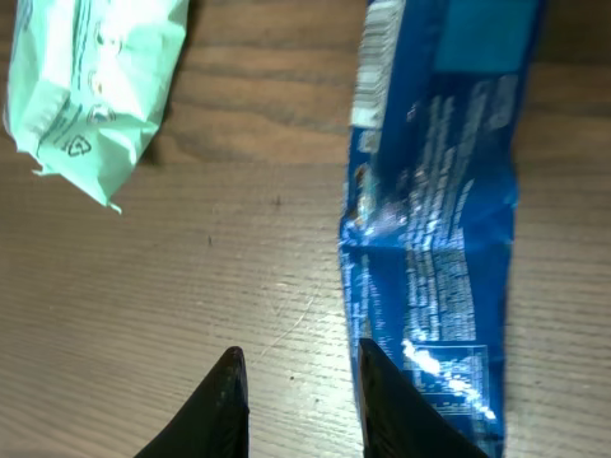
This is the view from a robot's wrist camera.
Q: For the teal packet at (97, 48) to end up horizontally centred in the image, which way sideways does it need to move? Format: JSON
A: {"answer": "right"}
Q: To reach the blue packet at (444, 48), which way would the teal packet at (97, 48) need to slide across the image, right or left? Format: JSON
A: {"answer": "right"}
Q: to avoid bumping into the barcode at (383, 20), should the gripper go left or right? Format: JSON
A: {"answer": "left"}
